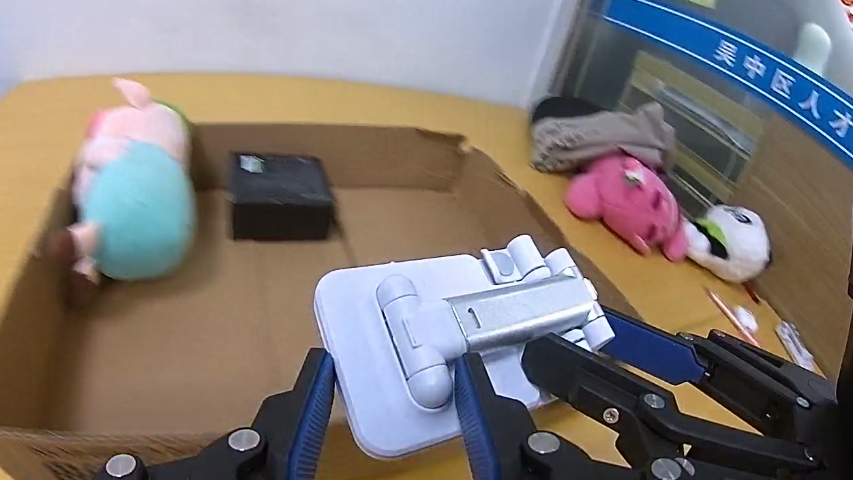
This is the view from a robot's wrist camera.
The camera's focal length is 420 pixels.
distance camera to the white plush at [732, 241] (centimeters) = 53.2
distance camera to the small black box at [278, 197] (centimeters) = 36.3
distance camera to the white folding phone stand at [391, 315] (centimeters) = 12.4
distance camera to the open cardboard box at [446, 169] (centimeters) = 52.3
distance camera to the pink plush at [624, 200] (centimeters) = 54.7
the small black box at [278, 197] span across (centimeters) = 9.9
